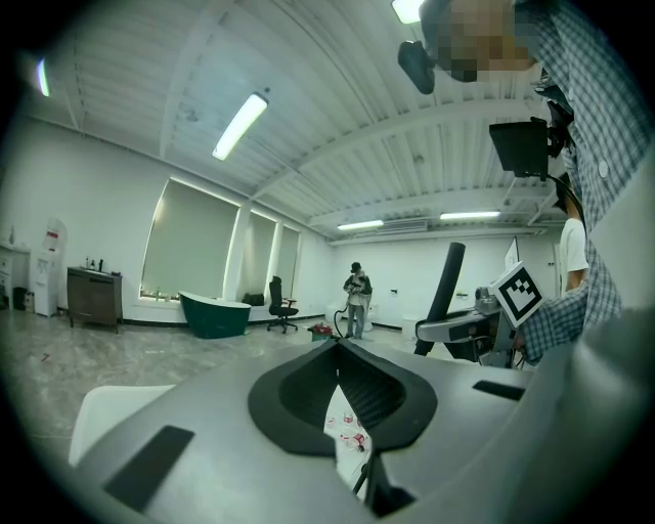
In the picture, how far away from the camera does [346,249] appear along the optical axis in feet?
18.524

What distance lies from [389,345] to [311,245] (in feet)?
12.209

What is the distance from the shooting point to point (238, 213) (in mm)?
3306

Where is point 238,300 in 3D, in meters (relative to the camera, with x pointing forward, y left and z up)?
(3.248, 2.173, -0.950)

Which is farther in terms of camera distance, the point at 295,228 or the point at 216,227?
the point at 295,228

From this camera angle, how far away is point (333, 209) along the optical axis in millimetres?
4081

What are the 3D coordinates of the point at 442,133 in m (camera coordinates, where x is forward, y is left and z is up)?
(1.410, -1.453, 1.660)

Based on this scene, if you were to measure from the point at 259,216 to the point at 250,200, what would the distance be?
0.480 metres

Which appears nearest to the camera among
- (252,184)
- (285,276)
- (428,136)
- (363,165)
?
(428,136)

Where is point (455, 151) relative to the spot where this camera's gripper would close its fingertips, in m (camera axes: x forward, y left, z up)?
(1.504, -1.817, 1.645)

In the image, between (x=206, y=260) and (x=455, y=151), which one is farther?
(x=206, y=260)

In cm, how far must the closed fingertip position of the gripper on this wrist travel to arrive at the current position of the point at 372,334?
425.9

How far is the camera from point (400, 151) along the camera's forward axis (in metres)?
1.922

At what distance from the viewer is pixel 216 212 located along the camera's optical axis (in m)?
2.876

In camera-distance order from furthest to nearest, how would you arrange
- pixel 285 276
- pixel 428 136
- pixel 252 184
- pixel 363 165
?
pixel 285 276, pixel 252 184, pixel 363 165, pixel 428 136

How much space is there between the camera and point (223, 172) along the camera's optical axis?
2.598 metres

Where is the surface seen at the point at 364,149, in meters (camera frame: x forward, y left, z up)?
(2.010, -0.501, 1.663)

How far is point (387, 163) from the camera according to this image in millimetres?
2208

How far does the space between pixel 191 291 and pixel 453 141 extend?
5.142 meters

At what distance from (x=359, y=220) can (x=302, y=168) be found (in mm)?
2359

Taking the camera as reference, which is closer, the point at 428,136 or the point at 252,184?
the point at 428,136

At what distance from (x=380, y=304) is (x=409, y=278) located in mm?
1214

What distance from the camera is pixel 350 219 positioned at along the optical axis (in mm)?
4249

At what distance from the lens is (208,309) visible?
6.809 ft

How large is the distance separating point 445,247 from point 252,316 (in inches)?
217.17

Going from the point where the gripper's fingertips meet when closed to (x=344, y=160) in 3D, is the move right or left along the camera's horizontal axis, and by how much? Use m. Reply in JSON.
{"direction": "right", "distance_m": 0.203}

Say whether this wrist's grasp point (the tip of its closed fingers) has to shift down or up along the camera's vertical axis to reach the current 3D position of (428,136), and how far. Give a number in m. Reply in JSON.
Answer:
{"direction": "up", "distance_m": 1.708}
